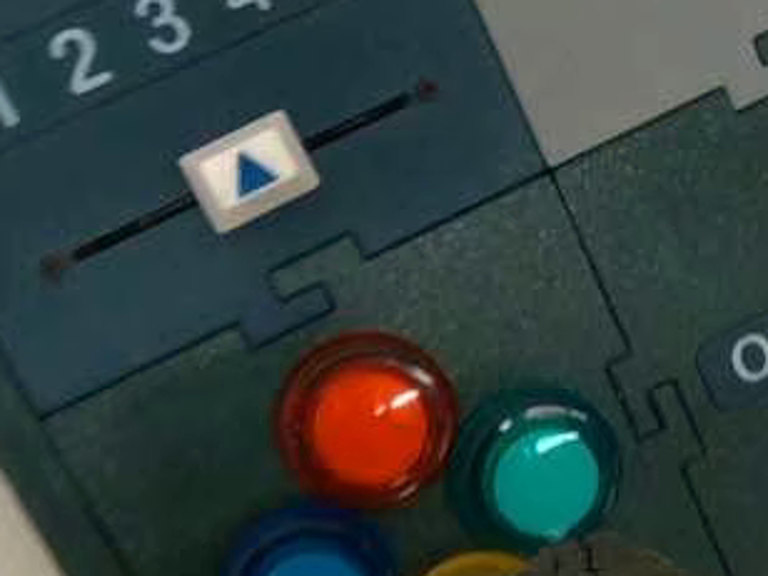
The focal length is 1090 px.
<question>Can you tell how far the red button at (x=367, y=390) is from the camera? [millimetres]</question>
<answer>187</answer>
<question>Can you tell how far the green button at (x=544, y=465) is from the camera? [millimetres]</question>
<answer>195</answer>
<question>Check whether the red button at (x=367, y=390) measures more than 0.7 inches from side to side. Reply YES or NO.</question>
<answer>YES.</answer>
